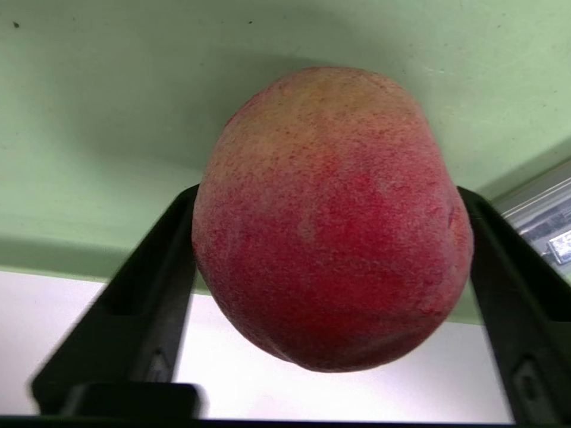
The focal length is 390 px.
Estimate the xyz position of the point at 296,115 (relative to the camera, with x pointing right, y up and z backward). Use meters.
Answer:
(0.002, 0.021, -0.082)

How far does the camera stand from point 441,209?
76 millimetres

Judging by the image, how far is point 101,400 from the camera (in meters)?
0.06

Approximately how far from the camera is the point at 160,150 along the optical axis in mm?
131

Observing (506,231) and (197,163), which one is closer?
(506,231)

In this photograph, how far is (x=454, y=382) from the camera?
0.636 ft

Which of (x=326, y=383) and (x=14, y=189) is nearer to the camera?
(x=14, y=189)

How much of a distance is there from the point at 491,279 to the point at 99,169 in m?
0.13

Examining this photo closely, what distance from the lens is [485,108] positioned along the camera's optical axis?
0.12 metres

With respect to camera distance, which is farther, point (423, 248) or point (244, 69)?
point (244, 69)

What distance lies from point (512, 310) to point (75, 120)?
136 millimetres

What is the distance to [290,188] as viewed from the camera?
0.08 meters

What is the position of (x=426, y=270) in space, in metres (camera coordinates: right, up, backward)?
(0.027, -0.011, -0.074)

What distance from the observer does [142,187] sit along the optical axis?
139 millimetres

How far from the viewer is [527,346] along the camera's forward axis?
75 millimetres

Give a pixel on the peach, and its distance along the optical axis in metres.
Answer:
[330,220], 0.074 metres

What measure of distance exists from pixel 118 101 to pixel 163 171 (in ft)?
0.09

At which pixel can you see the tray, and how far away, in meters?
(59, 118), 0.127 meters

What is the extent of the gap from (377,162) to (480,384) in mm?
174
